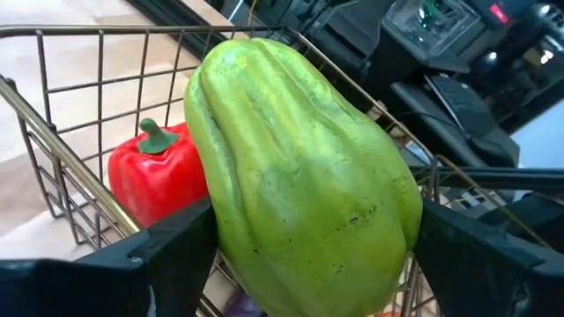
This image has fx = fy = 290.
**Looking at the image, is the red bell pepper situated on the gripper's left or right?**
left

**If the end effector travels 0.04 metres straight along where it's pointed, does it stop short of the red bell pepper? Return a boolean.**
true

